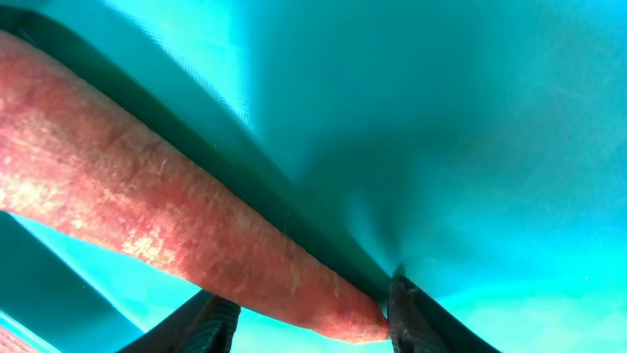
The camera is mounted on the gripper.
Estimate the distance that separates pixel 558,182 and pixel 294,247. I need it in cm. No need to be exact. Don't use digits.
Seven centimetres.
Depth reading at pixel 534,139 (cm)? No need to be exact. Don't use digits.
Seven centimetres.
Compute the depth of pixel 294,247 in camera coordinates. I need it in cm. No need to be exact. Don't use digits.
Eight centimetres.
